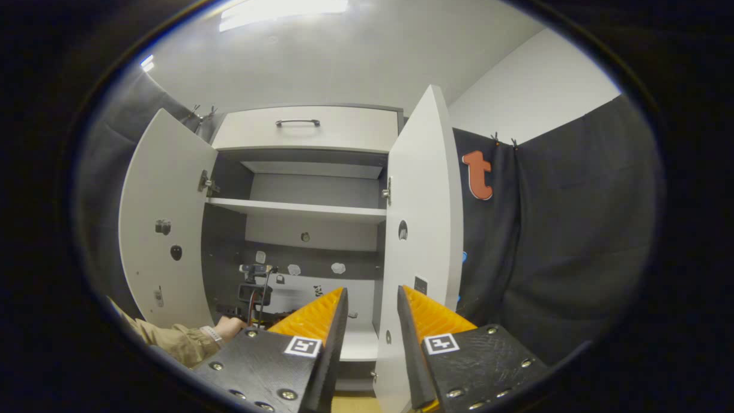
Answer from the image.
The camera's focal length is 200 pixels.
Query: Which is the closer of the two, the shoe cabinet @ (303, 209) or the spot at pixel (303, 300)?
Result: shoe cabinet @ (303, 209)
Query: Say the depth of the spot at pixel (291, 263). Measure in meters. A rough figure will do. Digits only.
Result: 0.62
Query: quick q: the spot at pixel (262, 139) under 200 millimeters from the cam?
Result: nope
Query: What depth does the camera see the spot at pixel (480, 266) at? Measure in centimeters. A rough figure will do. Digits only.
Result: 72
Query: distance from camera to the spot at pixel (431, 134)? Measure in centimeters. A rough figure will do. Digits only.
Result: 20
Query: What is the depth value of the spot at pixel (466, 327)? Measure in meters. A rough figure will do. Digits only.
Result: 0.08
